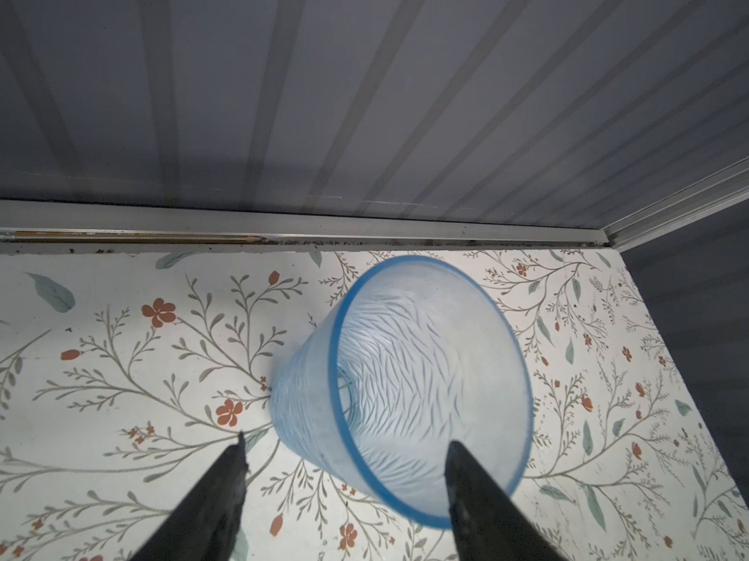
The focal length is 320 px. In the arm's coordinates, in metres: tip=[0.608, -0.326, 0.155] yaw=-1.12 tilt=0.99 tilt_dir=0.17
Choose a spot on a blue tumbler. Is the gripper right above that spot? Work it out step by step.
Blue tumbler: at (403, 379)
Going straight down, the gripper lands at: (340, 462)
Offset right in the image: about 0.064 m
Offset up in the image: about 0.037 m
Image right, in the arm's axes = (cos(yaw), sin(yaw)) = (cos(-1.12), sin(-1.12)) = (0.436, -0.900)
Image up, in the arm's axes = (-sin(yaw), cos(yaw)) = (0.900, 0.436)
Move = offset right * image right + offset up * image up = 0.064 * (0.436, -0.900) + 0.037 * (0.900, 0.436) = (0.061, -0.041) m
New position = tip + move = (0.608, -0.326) + (0.061, -0.041) = (0.669, -0.367) m
Distance to move = sqrt(0.061^2 + (-0.041)^2) = 0.073 m
Lined up (within 0.02 m)? 0.073 >= 0.02, so no
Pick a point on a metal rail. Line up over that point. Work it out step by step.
Metal rail: at (331, 232)
Going straight down, the gripper lands at: (340, 462)
Offset right in the image: about 0.048 m (measured in the arm's xy plane; from this camera angle, the point appears left of the landing spot)
Offset up in the image: about 0.175 m
Image right, in the arm's axes = (cos(yaw), sin(yaw)) = (cos(-1.12), sin(-1.12)) = (0.436, -0.900)
Image up, in the arm's axes = (-sin(yaw), cos(yaw)) = (0.900, 0.436)
Move = offset right * image right + offset up * image up = 0.048 * (0.436, -0.900) + 0.175 * (0.900, 0.436) = (0.178, 0.033) m
New position = tip + move = (0.608, -0.326) + (0.178, 0.033) = (0.786, -0.293) m
Distance to move = sqrt(0.178^2 + 0.033^2) = 0.181 m
Lined up to begin with (within 0.02 m)? 0.181 >= 0.02, so no
